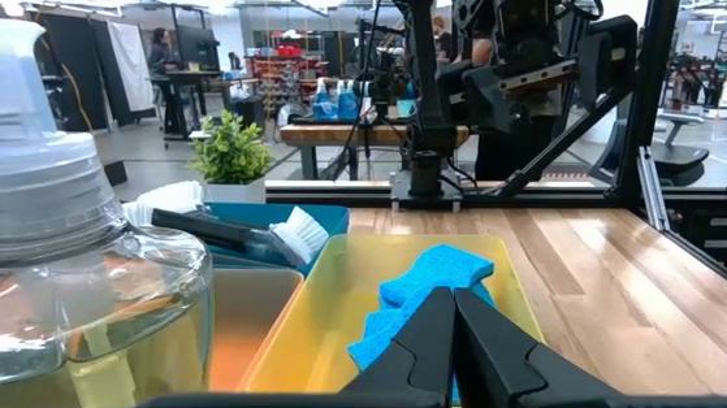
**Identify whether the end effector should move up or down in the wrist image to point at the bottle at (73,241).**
up

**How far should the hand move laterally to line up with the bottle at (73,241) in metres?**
left by 0.10

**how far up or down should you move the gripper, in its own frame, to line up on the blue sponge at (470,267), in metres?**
down by 0.11

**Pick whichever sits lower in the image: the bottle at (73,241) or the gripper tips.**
the gripper tips

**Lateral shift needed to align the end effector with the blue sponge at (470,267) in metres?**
right by 0.04

